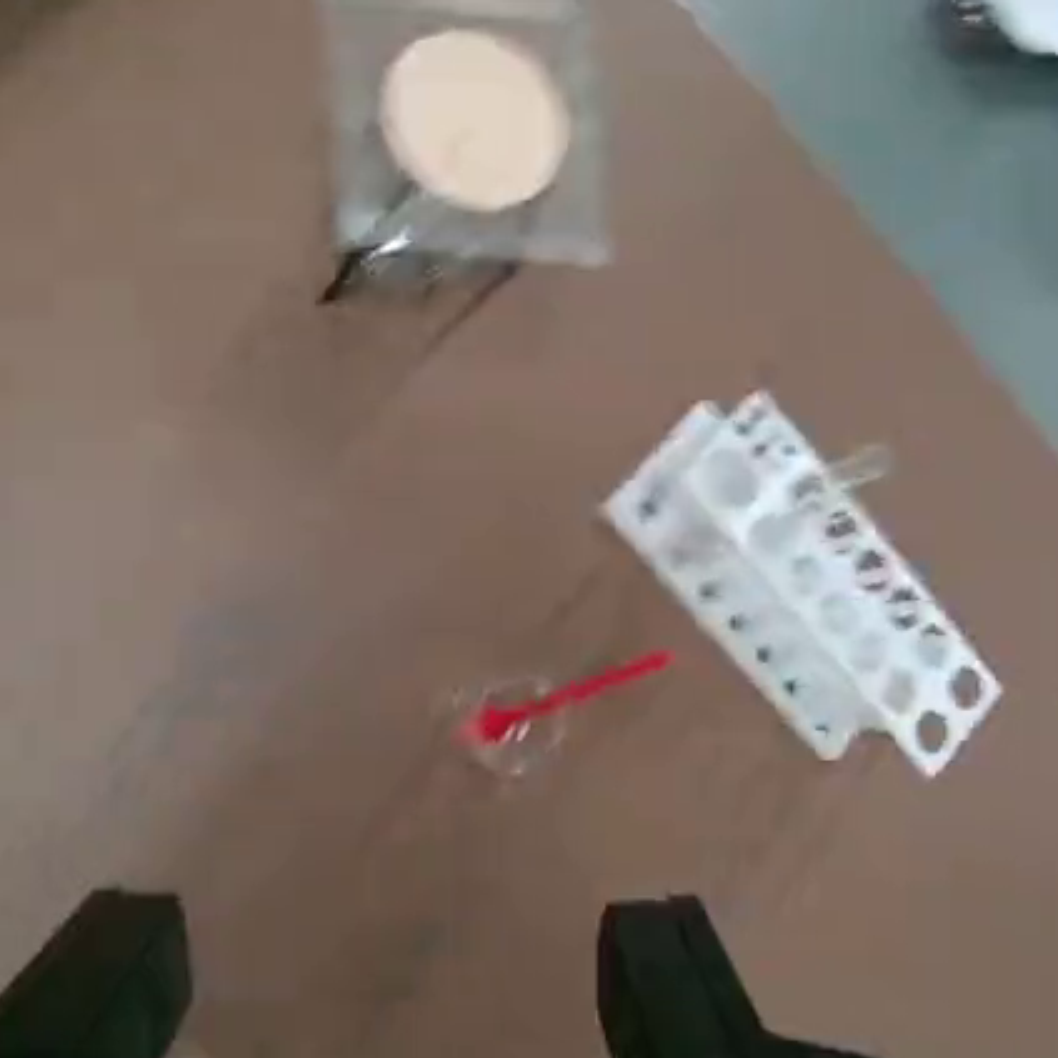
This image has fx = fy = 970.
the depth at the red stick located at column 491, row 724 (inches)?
21.3 inches.
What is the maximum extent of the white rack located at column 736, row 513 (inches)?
9.5 inches.
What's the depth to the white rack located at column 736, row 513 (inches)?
19.4 inches.
